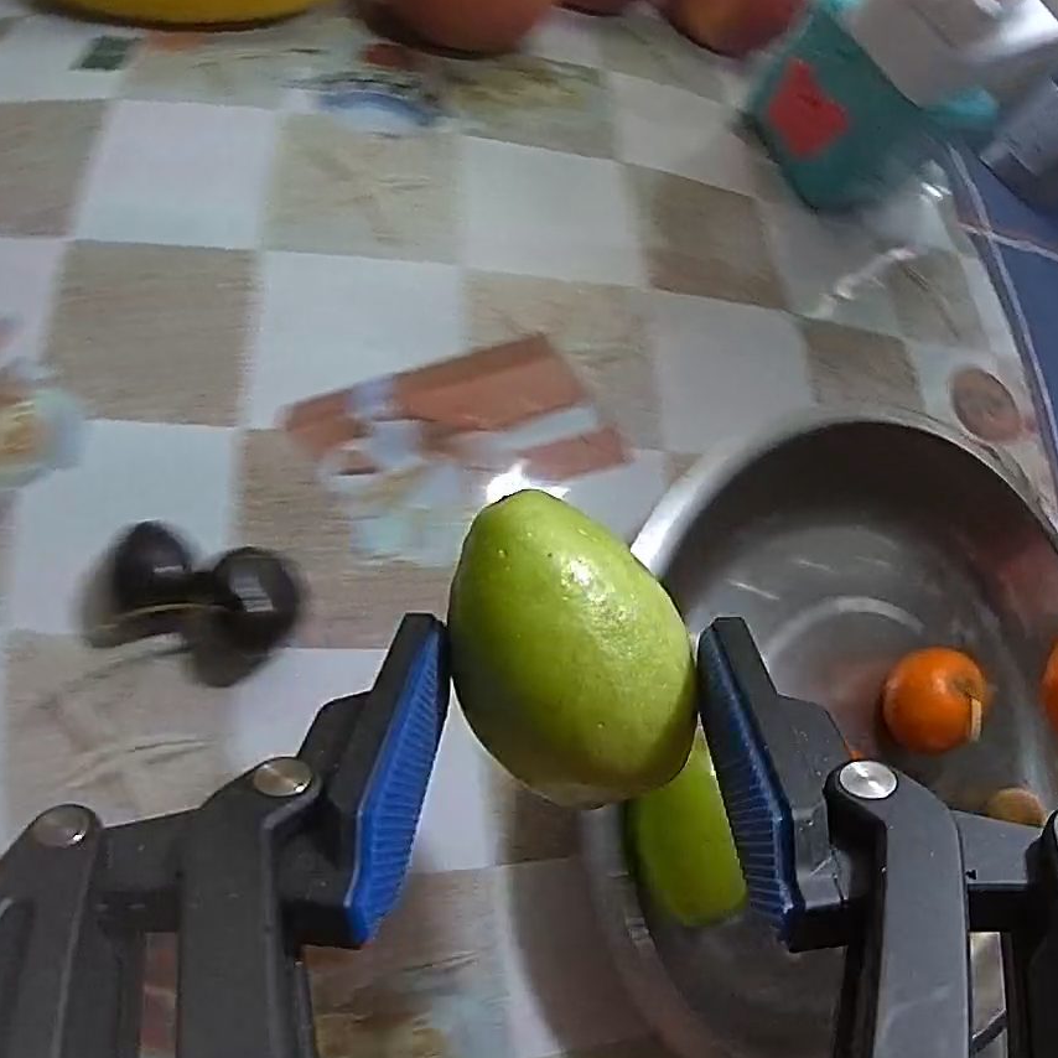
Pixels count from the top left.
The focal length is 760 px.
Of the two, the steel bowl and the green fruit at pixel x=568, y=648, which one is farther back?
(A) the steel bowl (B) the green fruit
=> (A)
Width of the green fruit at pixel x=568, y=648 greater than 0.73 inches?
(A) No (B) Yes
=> (B)
